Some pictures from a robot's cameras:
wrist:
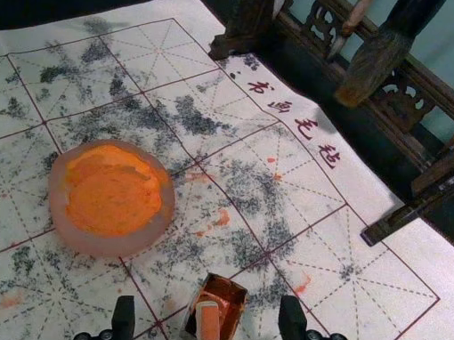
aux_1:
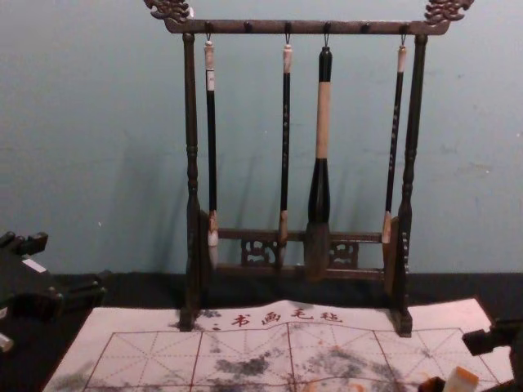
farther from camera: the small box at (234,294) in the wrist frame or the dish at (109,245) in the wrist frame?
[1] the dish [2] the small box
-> 1
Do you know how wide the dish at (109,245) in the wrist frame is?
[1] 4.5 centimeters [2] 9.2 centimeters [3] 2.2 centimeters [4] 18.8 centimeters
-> 2
